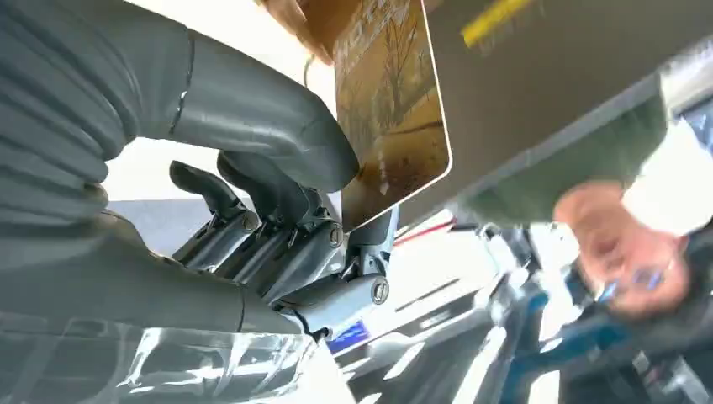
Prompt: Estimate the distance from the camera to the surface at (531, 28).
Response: 12.0 inches

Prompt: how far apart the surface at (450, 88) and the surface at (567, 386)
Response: 154.7 inches

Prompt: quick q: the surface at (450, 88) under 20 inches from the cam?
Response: yes

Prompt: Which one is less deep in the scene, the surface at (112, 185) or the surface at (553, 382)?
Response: the surface at (112, 185)

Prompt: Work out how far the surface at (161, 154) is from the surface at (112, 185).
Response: 3.0 inches

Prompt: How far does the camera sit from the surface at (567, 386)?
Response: 130.4 inches

